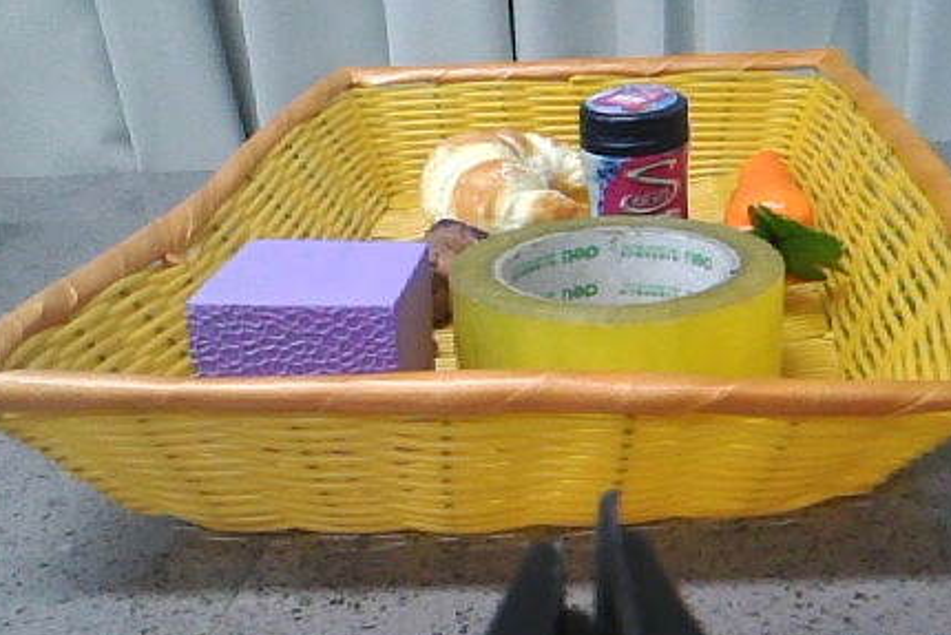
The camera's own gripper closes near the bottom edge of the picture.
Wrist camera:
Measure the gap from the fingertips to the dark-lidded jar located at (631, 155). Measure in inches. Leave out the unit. 14.1
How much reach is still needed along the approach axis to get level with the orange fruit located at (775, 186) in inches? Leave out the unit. 14.7
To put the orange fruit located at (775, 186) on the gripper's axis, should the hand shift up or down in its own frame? down
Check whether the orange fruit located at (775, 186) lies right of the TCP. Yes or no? yes
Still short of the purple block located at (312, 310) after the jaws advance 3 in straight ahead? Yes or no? yes
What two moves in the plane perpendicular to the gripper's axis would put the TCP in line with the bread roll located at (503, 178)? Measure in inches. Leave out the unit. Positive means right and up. (-1.4, -1.7)
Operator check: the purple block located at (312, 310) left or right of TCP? left
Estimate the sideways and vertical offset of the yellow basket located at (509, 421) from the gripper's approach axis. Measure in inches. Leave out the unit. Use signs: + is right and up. (-0.7, -1.9)
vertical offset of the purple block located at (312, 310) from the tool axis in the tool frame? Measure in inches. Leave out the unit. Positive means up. -1.4
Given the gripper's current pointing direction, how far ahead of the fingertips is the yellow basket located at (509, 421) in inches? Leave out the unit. 5.9
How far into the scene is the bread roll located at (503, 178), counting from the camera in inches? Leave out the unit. 19.9
